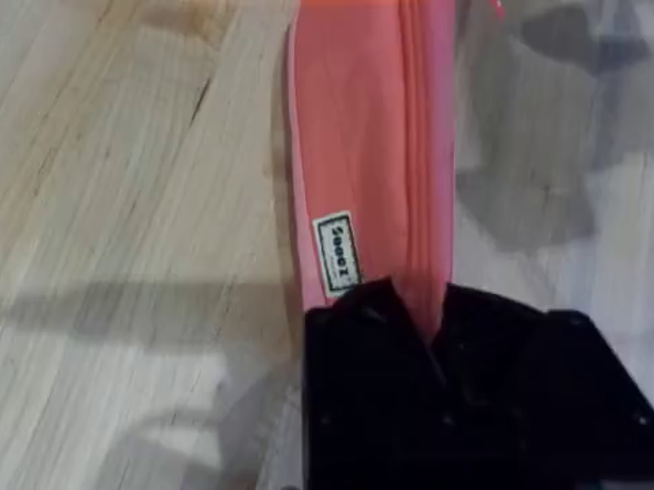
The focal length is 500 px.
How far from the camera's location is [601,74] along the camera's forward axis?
0.339m

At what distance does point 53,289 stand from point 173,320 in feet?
0.194

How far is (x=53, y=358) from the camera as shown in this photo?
22.6 cm

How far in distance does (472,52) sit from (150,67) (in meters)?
0.196

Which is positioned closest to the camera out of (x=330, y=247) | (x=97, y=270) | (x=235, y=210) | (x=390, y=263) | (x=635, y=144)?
(x=390, y=263)

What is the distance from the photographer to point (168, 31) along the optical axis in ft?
0.899

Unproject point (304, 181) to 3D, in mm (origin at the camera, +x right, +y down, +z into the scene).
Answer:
(-10, -28, 220)

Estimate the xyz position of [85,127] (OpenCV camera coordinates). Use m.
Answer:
(-0.126, -0.062, 0.252)

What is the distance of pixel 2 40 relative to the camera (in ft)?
0.825

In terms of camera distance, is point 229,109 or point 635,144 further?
point 635,144

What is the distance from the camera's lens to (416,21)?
193 millimetres

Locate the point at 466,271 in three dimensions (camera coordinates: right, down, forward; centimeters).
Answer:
(7.9, 1.5, 28.6)

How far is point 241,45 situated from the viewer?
0.928 feet

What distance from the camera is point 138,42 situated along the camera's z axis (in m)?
0.269

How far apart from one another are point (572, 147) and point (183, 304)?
10.03 inches

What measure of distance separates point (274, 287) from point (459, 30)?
20.3 cm

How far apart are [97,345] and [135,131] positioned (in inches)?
4.41

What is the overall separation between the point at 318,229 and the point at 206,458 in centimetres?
12.3

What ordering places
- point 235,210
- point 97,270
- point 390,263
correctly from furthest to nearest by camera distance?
point 235,210 > point 97,270 > point 390,263

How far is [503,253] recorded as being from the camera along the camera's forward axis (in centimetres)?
29.4

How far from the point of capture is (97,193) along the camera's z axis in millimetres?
247

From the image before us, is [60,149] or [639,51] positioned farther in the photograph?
[639,51]

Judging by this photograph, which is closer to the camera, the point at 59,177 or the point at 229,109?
the point at 59,177
